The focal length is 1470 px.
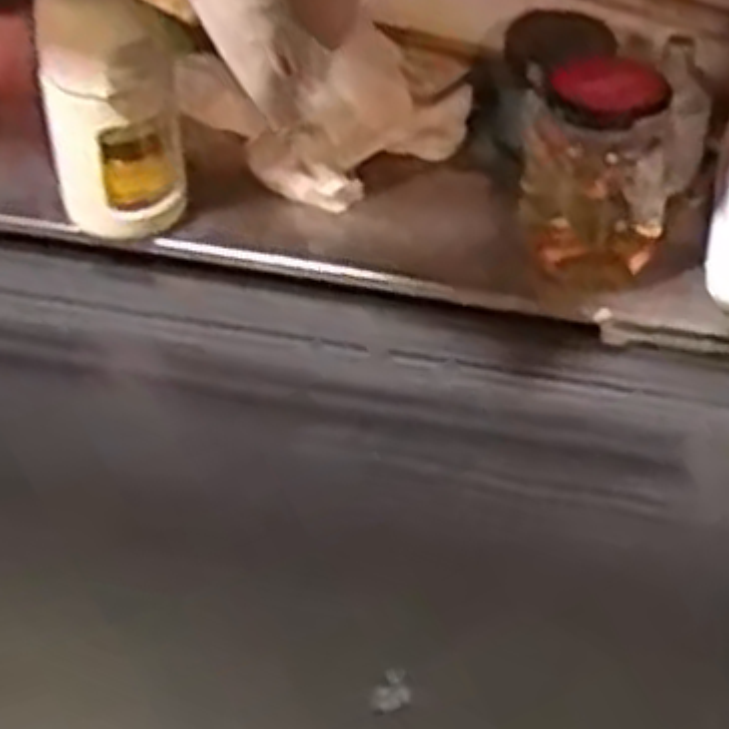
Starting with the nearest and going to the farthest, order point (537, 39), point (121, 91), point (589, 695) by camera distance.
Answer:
point (589, 695)
point (121, 91)
point (537, 39)

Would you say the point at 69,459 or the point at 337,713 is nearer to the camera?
the point at 337,713

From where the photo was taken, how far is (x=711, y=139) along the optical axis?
3.142ft

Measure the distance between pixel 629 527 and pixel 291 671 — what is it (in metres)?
0.193

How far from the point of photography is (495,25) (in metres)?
0.987

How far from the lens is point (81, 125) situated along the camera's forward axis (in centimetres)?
83.9

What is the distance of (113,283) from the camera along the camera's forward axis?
900 millimetres

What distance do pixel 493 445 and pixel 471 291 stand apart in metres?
0.115

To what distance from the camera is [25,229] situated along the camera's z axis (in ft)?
3.031

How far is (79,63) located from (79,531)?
10.12 inches

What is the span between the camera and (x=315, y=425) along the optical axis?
2.643 ft

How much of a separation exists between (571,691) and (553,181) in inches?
12.25

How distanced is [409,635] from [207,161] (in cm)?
37.0

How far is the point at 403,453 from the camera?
2.597 feet

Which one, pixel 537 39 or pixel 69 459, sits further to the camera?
pixel 537 39

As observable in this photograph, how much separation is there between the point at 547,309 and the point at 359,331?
0.370ft

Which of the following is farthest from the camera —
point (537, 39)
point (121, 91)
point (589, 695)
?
point (537, 39)

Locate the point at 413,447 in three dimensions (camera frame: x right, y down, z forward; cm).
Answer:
(2.7, 4.5, 79.4)

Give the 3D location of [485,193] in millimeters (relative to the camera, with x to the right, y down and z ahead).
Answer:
(76, -107, 925)

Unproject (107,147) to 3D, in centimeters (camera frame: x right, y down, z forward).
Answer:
(-15.0, -12.7, 87.8)

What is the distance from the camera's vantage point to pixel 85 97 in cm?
82.5

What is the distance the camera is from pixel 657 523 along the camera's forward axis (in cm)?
76.7
